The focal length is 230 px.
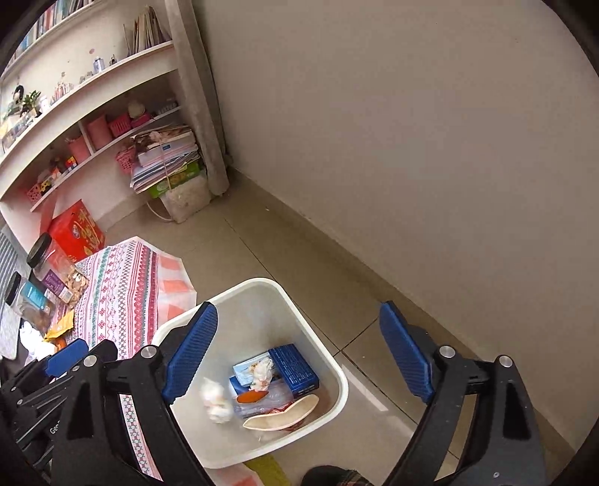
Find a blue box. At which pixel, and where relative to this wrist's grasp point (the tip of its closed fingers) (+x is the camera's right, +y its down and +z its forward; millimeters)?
(296, 366), offset (-8, 193, 259)

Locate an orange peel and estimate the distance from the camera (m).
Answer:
[253, 396], 0.376 m

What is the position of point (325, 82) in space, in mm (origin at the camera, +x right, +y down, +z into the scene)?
(48, -305, 356)

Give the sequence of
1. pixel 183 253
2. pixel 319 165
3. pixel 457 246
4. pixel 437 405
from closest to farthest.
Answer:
pixel 437 405 < pixel 457 246 < pixel 319 165 < pixel 183 253

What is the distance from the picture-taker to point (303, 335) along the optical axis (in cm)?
27.5

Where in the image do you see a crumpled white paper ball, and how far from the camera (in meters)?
[215,402], 0.347 meters

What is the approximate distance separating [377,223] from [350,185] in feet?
0.323

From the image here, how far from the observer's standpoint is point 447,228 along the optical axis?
0.315 metres

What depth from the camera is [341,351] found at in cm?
49.0

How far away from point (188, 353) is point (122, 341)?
1.111 feet

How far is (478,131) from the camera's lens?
19.7 centimetres

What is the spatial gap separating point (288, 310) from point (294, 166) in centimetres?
42.2

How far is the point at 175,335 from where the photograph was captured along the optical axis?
0.254 feet

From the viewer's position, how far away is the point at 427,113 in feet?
0.804

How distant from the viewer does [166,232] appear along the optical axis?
890mm

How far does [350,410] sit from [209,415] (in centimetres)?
28.6

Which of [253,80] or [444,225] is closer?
[444,225]

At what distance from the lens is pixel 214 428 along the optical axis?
0.935 feet

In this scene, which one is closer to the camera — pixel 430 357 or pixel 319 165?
pixel 430 357

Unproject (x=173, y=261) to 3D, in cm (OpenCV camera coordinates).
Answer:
(-33.9, 4.6, 55.2)
